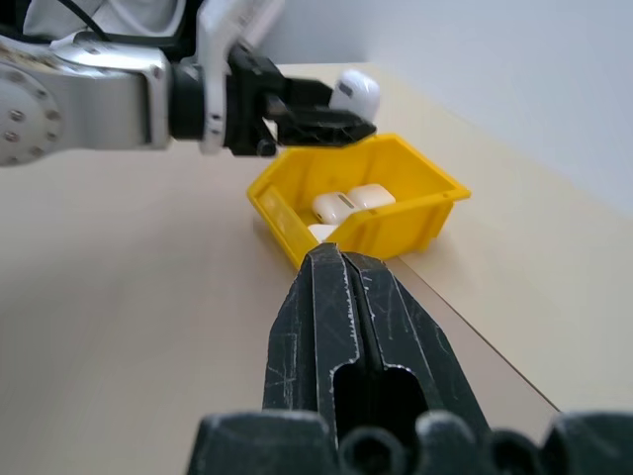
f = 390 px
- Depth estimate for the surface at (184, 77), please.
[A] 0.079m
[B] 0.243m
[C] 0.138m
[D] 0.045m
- [B]
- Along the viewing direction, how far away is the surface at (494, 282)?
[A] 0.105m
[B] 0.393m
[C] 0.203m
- [B]
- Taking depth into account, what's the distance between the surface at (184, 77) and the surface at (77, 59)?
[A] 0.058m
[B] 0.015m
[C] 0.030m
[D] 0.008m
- [A]
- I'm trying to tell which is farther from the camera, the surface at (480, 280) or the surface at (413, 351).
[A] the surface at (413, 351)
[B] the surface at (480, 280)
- [B]
